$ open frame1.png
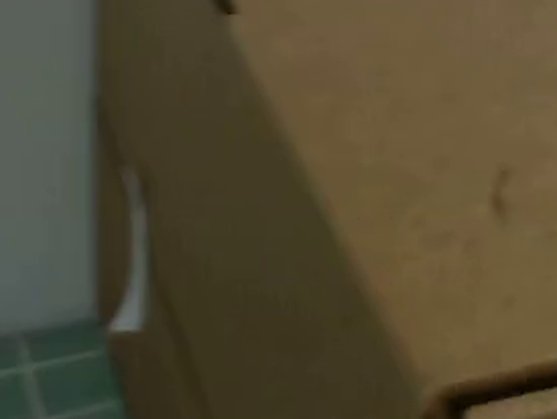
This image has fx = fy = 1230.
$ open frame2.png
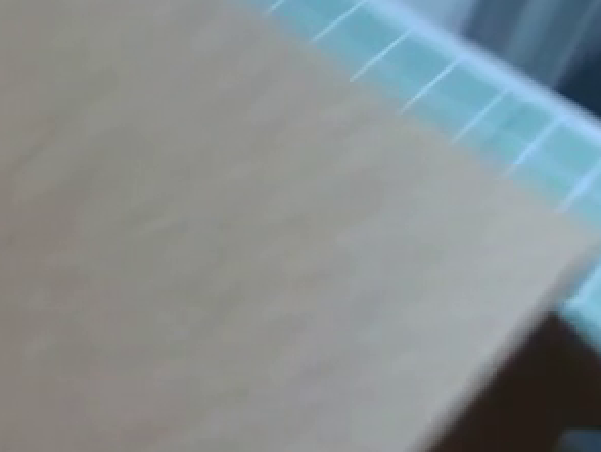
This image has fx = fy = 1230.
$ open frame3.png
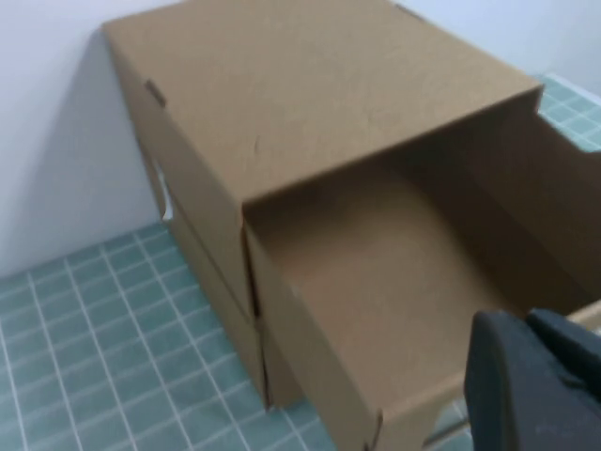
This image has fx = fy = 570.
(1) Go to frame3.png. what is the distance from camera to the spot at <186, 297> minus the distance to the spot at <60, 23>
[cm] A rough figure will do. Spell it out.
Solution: Twelve centimetres.
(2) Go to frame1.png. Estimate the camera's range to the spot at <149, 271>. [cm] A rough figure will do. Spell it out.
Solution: Fifty-one centimetres.
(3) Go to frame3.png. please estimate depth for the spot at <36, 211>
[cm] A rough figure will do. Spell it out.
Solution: Sixty-nine centimetres.
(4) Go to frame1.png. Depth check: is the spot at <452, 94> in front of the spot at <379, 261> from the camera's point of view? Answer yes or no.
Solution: No.
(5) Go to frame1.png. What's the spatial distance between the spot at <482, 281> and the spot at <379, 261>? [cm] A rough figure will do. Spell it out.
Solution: Two centimetres.
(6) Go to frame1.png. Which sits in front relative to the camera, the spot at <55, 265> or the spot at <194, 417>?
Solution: The spot at <194, 417>.
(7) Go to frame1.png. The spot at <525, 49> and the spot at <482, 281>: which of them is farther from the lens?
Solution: The spot at <525, 49>.
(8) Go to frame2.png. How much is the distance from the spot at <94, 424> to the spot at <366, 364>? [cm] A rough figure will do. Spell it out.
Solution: Six centimetres.
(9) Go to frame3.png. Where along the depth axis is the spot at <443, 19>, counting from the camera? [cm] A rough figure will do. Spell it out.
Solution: Seventy-seven centimetres.
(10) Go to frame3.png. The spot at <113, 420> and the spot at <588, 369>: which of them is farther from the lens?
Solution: The spot at <113, 420>.
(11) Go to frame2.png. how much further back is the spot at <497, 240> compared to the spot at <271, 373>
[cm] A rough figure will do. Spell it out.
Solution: Four centimetres.
